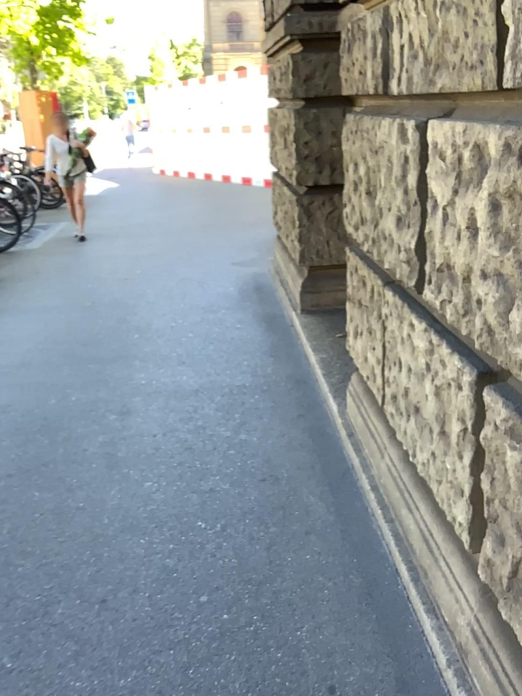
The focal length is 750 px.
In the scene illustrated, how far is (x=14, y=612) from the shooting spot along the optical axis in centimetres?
226

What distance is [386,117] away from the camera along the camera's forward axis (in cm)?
219

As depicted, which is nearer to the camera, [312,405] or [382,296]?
[382,296]

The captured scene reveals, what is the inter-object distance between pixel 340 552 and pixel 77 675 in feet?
2.80

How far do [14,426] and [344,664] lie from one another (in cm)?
225

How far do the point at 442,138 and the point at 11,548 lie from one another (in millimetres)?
1927

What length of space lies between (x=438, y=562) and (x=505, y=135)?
3.80 ft

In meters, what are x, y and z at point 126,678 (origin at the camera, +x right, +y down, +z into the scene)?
(-0.34, 0.85, 1.95)

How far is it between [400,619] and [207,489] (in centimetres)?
103

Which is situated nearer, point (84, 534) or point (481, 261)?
point (481, 261)

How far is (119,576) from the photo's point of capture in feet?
7.80

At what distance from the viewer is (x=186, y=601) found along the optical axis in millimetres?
2232

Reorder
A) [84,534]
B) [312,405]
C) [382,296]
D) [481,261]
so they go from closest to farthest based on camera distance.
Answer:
[481,261], [382,296], [84,534], [312,405]

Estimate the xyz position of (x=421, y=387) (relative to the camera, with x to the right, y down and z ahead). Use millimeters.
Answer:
(430, 106, 2004)

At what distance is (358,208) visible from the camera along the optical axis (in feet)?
8.61

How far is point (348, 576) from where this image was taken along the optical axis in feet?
7.41

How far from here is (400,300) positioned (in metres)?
2.15

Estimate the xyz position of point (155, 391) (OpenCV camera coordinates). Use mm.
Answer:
(-545, 223, 3922)

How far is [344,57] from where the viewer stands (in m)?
2.66

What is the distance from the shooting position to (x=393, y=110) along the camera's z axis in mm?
2125

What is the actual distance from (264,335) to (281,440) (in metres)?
1.53

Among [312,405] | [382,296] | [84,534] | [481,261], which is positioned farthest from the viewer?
[312,405]
